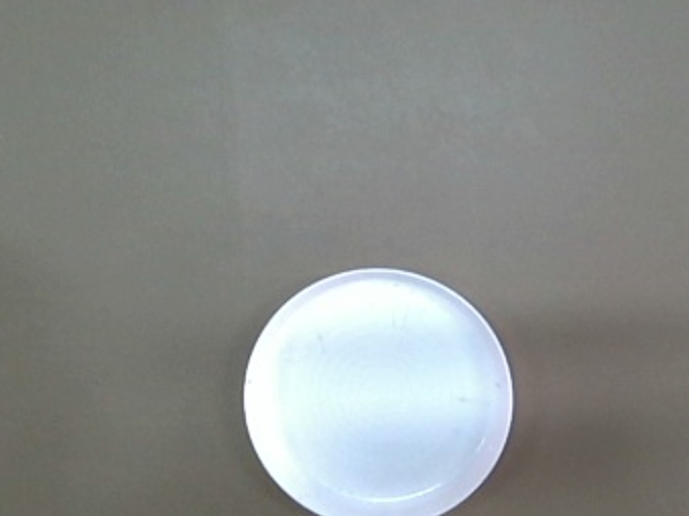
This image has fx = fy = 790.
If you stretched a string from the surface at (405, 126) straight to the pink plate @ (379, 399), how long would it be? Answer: about 19.1 cm
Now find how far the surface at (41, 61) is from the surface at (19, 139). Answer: about 5.4 cm
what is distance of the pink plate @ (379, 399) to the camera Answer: about 55.7 cm
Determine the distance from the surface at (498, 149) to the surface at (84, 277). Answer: about 30.0 cm
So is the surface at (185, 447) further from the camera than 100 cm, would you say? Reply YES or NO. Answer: NO
